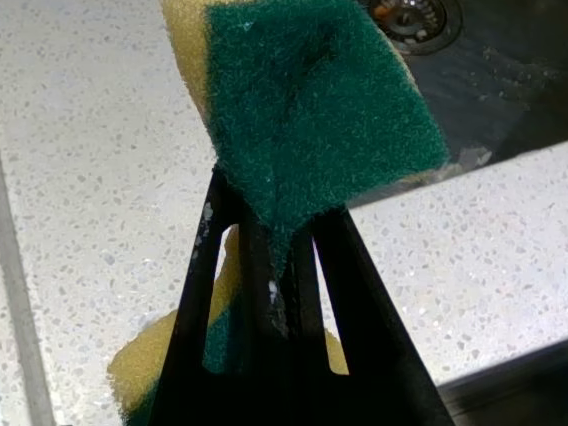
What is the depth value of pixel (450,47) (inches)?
27.9 in, roughly.
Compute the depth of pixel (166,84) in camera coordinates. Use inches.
Somewhere near 15.9 in.
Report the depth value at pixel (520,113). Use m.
0.676 m from the camera.
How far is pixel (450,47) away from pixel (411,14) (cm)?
Estimated: 5.9 cm.
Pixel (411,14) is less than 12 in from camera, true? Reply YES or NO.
NO
